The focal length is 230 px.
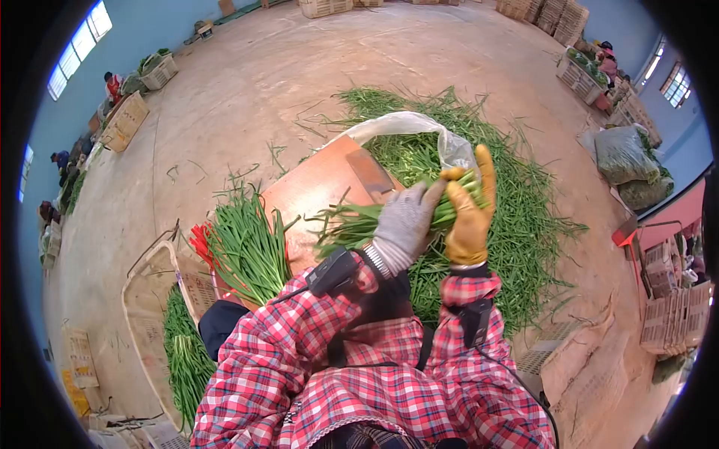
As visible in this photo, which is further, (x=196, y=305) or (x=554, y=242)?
(x=554, y=242)

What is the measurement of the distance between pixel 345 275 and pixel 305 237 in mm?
389

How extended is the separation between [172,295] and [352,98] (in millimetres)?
1350

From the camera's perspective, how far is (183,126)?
113.0 centimetres

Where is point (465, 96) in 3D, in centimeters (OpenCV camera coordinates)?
(62.9, -86.0, 125.0)

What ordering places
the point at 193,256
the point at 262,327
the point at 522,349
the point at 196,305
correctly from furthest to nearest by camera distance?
the point at 193,256 → the point at 522,349 → the point at 196,305 → the point at 262,327

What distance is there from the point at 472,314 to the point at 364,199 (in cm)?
48.0

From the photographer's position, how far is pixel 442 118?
1151mm

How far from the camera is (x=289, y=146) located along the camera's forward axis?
1.09 metres

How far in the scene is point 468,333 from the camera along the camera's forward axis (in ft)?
0.91

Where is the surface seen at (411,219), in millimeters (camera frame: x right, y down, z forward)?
(56, -11, 314)

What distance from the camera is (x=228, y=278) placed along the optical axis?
591 mm

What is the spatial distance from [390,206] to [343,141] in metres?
0.49

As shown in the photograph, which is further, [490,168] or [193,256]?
[193,256]

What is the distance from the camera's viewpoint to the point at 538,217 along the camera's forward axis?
956 mm

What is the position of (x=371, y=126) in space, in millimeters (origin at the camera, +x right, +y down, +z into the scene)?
(4, -365, 783)

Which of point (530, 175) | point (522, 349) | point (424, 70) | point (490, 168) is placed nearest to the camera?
point (490, 168)

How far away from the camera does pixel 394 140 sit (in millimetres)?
898

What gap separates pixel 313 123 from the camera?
113.2 centimetres

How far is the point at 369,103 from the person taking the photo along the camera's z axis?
3.829 feet

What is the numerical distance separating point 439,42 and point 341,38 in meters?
0.90

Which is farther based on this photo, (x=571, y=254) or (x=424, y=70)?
(x=424, y=70)

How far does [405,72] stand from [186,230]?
1.65 meters
